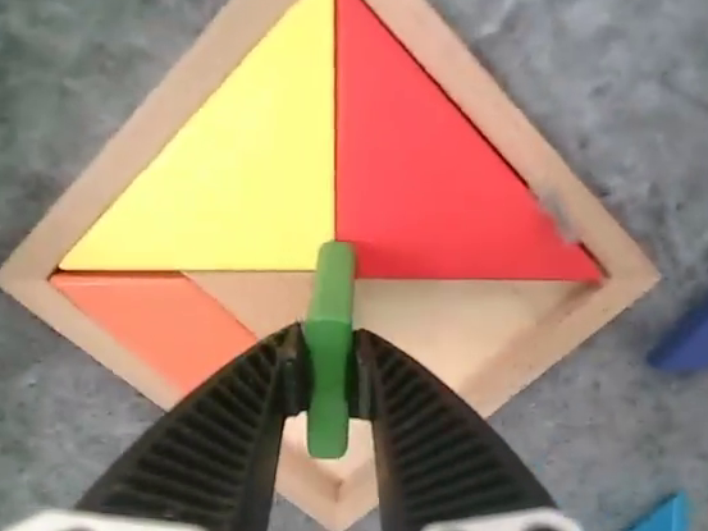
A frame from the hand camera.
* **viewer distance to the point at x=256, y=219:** 14.9 centimetres
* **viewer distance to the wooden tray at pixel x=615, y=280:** 15.7 centimetres
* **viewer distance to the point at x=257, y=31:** 13.4 centimetres
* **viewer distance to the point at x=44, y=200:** 15.5 centimetres
